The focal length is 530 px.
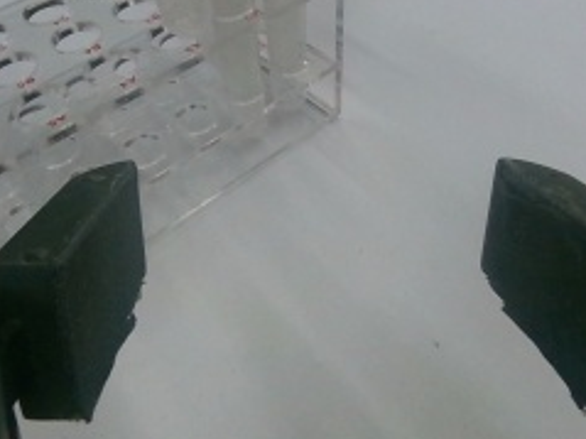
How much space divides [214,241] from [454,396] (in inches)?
3.97

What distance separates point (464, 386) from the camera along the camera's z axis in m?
0.169

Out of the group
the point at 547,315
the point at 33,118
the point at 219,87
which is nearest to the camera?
the point at 547,315

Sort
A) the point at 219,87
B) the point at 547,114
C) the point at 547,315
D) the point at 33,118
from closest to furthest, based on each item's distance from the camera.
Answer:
the point at 547,315 < the point at 33,118 < the point at 219,87 < the point at 547,114

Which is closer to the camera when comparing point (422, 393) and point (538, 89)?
point (422, 393)

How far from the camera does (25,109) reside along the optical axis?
0.156 meters

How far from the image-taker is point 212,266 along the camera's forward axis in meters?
0.201

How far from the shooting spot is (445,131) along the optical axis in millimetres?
236

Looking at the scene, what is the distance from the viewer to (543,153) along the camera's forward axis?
0.738 ft

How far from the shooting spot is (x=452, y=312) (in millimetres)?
184

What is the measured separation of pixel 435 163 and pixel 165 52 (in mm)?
119

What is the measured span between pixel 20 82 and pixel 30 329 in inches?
4.83

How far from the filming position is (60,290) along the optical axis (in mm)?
67

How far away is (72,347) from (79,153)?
0.128 m

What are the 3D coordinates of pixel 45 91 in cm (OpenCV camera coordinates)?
(-7.6, -3.9, 16.0)

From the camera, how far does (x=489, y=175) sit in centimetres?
21.9

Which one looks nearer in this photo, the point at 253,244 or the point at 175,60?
the point at 175,60

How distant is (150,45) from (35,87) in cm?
3.8

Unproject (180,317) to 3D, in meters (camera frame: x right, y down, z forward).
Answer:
(-0.040, 0.035, 0.189)

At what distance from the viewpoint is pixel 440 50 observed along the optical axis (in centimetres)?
27.0

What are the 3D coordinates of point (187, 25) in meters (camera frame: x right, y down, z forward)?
(-0.035, -0.065, 0.176)

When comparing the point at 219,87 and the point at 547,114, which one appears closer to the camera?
the point at 219,87

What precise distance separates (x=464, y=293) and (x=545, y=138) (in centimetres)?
8.8
